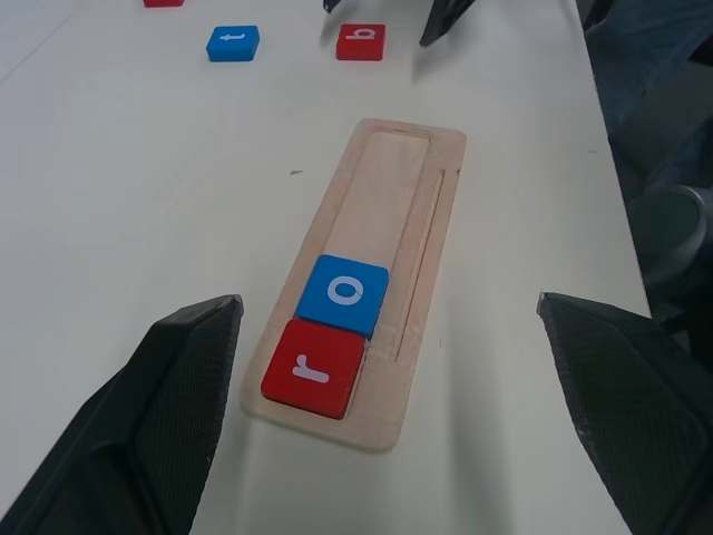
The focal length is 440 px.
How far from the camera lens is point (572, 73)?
0.808 feet

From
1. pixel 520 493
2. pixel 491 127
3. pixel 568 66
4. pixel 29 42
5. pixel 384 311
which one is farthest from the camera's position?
pixel 29 42

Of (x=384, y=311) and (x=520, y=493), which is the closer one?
(x=520, y=493)

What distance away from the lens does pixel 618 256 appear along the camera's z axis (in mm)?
172

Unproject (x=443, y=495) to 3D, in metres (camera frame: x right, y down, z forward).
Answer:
(0.026, 0.066, 0.126)

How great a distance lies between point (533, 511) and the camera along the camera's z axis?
123 mm

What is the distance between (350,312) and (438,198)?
68 millimetres

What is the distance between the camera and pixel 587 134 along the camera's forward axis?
216 millimetres

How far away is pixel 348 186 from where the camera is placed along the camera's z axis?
0.197 m

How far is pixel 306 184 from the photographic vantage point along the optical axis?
0.667ft

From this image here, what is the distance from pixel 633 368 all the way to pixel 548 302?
0.101 ft

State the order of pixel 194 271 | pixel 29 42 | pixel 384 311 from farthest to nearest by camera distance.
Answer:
pixel 29 42
pixel 194 271
pixel 384 311

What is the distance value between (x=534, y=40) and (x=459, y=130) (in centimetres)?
11.0

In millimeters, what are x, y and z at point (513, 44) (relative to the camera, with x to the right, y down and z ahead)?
(97, -139, 266)

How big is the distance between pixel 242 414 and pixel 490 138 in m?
0.168

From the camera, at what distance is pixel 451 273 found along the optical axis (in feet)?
0.555

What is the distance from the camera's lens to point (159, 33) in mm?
301

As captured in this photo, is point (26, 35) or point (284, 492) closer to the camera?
point (284, 492)

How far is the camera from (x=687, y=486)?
2.32 inches

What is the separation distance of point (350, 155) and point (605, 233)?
0.117 m

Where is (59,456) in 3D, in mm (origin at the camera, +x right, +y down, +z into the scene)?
(-39, 25, 57)

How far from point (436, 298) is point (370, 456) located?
2.40 inches
